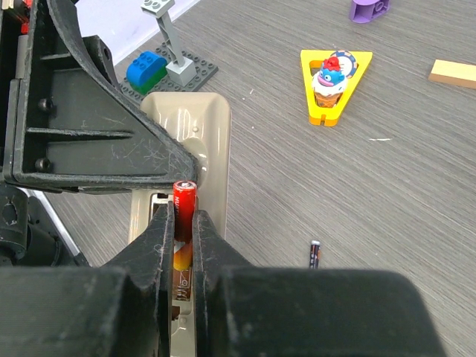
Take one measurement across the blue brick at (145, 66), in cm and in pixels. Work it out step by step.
True size ~ 6.2 cm
Opposite edges: (128, 81), (159, 55)
Size in the image = sqrt((159 - 128)**2 + (81 - 55)**2) = 40 px
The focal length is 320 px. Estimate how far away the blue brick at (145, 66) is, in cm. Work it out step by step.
Distance = focal length * true size / size in the image = 320 * 6.2 / 40 = 49.6 cm
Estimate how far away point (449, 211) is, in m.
0.338
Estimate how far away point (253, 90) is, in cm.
48.3
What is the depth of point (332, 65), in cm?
37.6
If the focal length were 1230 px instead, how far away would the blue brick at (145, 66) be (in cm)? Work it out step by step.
Distance = focal length * true size / size in the image = 1230 * 6.2 / 40 = 190.7 cm
